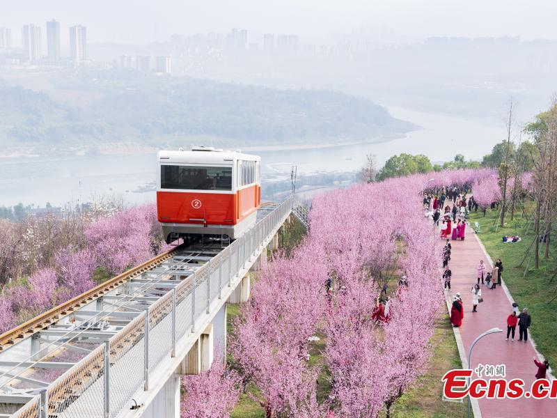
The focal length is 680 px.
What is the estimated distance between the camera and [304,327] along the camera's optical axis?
26.9 metres

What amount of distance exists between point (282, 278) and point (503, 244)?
73.4 feet

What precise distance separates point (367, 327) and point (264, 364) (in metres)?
5.99

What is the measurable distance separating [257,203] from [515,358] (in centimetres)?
1209

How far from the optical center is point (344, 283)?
3421 centimetres

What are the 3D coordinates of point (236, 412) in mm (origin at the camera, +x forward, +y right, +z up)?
(23934, -1488, -7186)

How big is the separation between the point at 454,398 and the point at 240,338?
8.25m

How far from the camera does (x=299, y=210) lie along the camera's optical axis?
56.6 metres

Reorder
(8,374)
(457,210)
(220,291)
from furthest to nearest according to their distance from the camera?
(457,210) > (220,291) > (8,374)

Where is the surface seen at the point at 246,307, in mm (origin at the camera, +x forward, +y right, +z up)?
(29561, -1412, -4293)

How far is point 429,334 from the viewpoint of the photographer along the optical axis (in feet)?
80.8

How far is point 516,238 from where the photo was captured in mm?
49033

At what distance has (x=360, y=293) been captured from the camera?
28928 mm

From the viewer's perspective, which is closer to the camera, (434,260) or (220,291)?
(220,291)

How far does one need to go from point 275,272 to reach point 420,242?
10.2 meters

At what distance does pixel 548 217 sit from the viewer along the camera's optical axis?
1595 inches

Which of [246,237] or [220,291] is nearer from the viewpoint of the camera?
[220,291]

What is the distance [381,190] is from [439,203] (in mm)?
8347

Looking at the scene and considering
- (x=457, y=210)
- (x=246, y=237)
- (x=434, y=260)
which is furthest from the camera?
(x=457, y=210)

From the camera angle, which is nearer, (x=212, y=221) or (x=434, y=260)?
(x=212, y=221)

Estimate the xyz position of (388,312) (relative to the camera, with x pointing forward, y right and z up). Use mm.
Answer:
(29055, 4710, -4415)

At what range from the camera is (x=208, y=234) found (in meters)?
23.7

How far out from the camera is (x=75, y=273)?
148 feet
